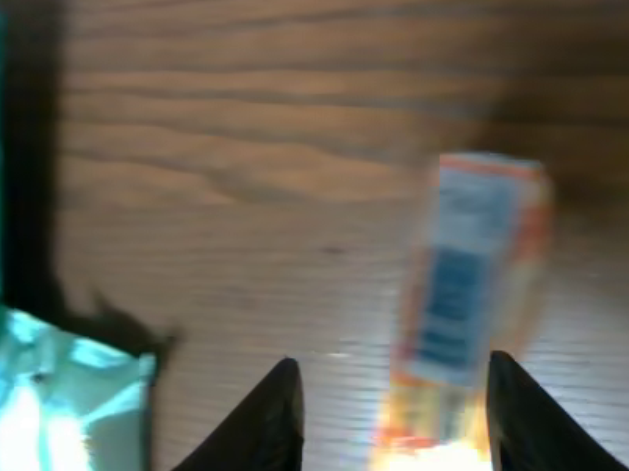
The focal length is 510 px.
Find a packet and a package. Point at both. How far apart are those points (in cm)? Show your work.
Packet: pixel (68, 384), depth: about 17.7 cm
Package: pixel (468, 309), depth: about 10.4 cm
Gap across the image: about 13.5 cm
Depth gap = 17.7 - 10.4 = 7.3 cm
Distance = sqrt(gap across the image^2 + depth gap^2) = sqrt(13.5^2 + 7.3^2) = 15.3 cm
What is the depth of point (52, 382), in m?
0.18
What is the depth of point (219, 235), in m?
0.18
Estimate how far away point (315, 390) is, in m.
0.17
